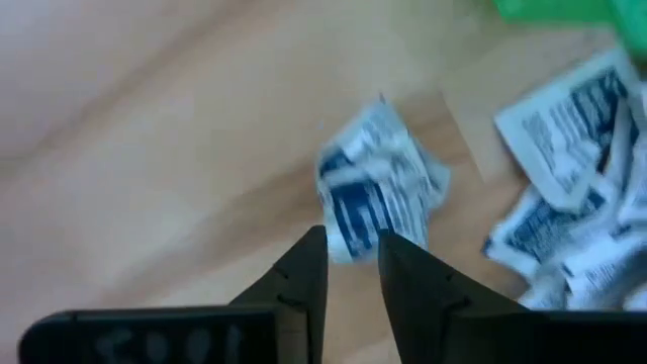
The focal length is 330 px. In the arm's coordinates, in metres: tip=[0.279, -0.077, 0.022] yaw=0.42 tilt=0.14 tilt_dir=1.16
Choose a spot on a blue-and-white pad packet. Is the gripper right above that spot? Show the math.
Blue-and-white pad packet: at (382, 180)
Where the gripper would land: (356, 241)
Offset right in the picture ≈ 0.009 m
Offset up in the picture ≈ 0.020 m
Picture right, in the arm's axes = (cos(yaw), sin(yaw)) = (cos(0.42), sin(0.42)) = (0.913, 0.408)
Picture up, in the arm's axes = (-sin(yaw), cos(yaw)) = (-0.408, 0.913)
Move = offset right · picture right + offset up · picture up = 0.009 · (0.913, 0.408) + 0.020 · (-0.408, 0.913) = (0.000, 0.022) m
Target = tip + move = (0.279, -0.077) + (0.000, 0.022) = (0.279, -0.055) m
Length of the move = √(0.000² + 0.022²) = 0.022 m
Lined up (within 0.02 m)? 0.022 ≥ 0.02, so no
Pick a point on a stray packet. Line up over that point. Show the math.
Stray packet: at (556, 127)
Where the gripper would land: (356, 241)
Offset right in the picture ≈ 0.076 m
Offset up in the picture ≈ 0.035 m
Picture right, in the arm's axes = (cos(yaw), sin(yaw)) = (cos(0.42), sin(0.42)) = (0.913, 0.408)
Picture up, in the arm's axes = (-sin(yaw), cos(yaw)) = (-0.408, 0.913)
Move = offset right · picture right + offset up · picture up = 0.076 · (0.913, 0.408) + 0.035 · (-0.408, 0.913) = (0.055, 0.063) m
Target = tip + move = (0.279, -0.077) + (0.055, 0.063) = (0.334, -0.014) m
Length of the move = √(0.055² + 0.063²) = 0.084 m
Lined up before the move (within 0.02 m)? 0.084 ≥ 0.02, so no
